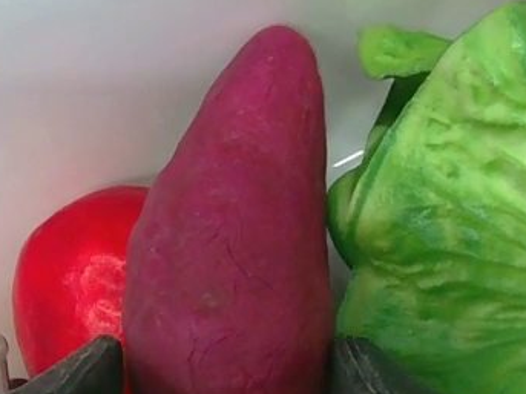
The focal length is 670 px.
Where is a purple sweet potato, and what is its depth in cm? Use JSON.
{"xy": [226, 265], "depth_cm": 12.8}
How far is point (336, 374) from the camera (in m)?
0.129
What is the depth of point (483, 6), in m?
0.183
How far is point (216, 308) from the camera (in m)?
0.126
